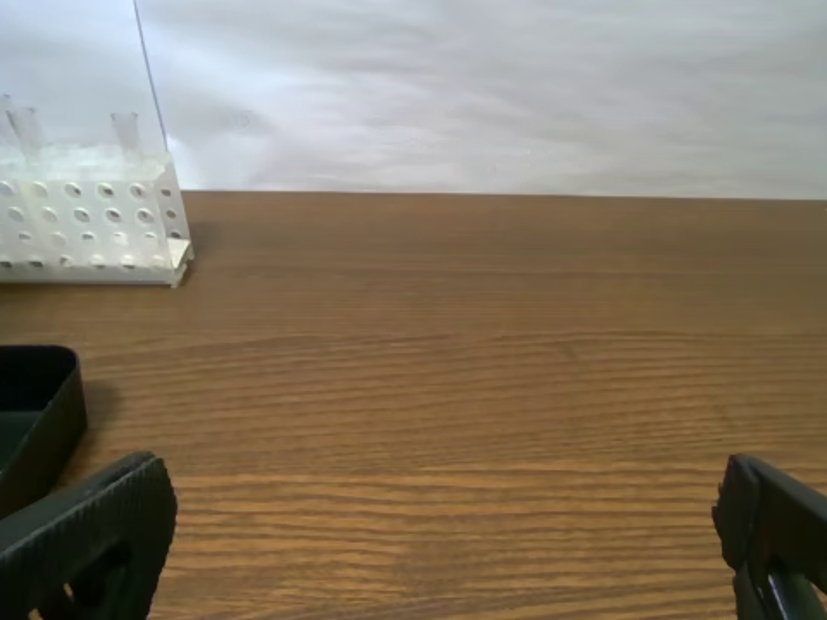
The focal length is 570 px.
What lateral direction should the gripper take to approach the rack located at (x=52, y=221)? left
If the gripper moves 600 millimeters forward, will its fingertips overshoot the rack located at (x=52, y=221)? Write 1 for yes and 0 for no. 1
